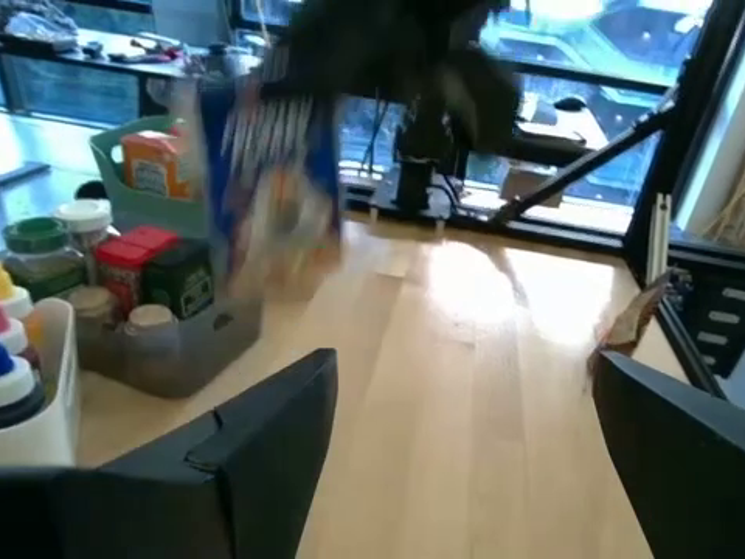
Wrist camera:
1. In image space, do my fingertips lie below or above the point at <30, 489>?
above
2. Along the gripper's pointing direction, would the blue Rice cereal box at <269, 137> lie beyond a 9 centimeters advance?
yes
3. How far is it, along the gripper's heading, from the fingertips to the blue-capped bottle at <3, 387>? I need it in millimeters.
143 millimeters
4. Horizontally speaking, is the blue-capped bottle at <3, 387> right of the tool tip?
no
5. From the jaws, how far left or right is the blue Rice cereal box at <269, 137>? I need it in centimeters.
left: 8.8 centimeters
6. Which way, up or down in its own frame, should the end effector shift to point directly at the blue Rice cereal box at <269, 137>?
up
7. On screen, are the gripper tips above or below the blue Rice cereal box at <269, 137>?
below
